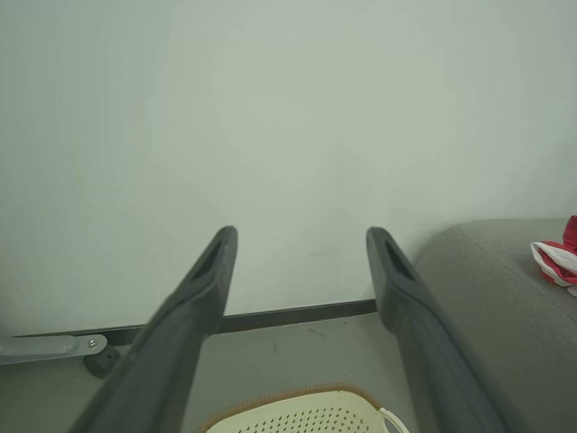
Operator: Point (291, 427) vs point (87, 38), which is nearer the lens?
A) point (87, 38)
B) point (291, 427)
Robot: A)
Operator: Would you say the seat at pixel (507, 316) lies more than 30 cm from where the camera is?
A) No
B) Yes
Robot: B)
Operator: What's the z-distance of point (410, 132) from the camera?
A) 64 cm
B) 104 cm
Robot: A)
